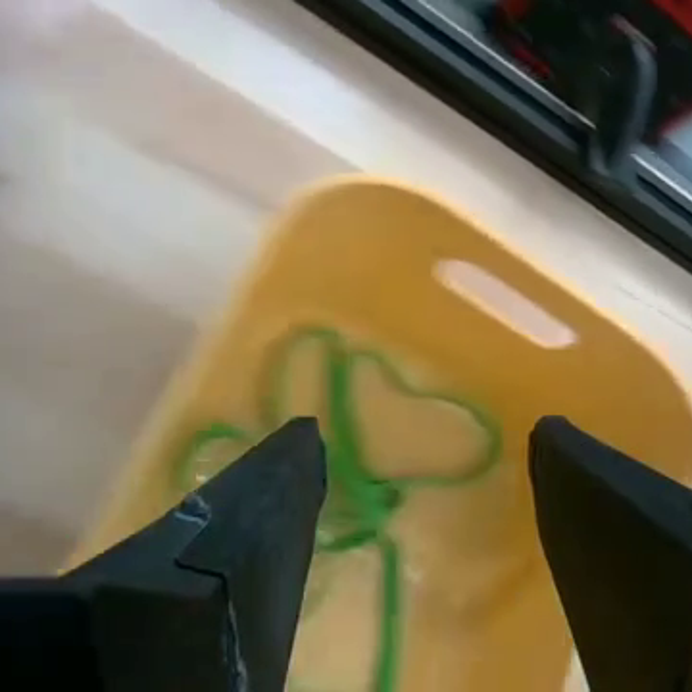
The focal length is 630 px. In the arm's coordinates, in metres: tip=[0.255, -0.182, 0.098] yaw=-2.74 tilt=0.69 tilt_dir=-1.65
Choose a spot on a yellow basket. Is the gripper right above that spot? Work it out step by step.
Yellow basket: at (345, 291)
Spot straight below the gripper: (290, 469)
Gap right in the picture ≈ 0.012 m
Gap up in the picture ≈ 0.058 m
Picture right, in the arm's axes = (cos(yaw), sin(yaw)) = (cos(-2.74), sin(-2.74)) = (-0.920, -0.391)
Picture up, in the arm's axes = (-sin(yaw), cos(yaw)) = (0.391, -0.920)
Move = gap right × picture right + gap up × picture up = 0.012 × (-0.920, -0.391) + 0.058 × (0.391, -0.920) = (0.012, -0.058) m
Goal = tip + move = (0.255, -0.182) + (0.012, -0.058) = (0.267, -0.240) m
Length of the move = √(0.012² + (-0.058)²) = 0.059 m
Lined up (within 0.02 m)? 0.059 ≥ 0.02, so no
